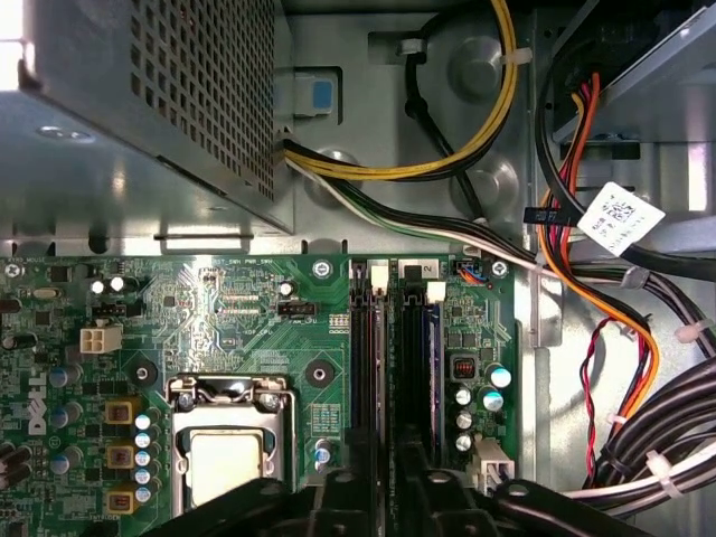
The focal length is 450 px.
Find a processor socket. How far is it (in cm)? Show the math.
Pixel: (232, 422)
Edge pixels: (173, 445), (295, 438)
Size in the image = √((295 − 173)² + (445 − 438)²) = 122 px
Actual size ≈ 5.0 cm
Distance from the camera = focal length × actual size ÷ size in the image = 450 × 5.0 ÷ 122 = 18.4 cm
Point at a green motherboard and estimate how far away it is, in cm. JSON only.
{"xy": [113, 340], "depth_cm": 18.1}
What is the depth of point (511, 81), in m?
0.143
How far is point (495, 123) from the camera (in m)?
0.149
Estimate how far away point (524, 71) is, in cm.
18.9
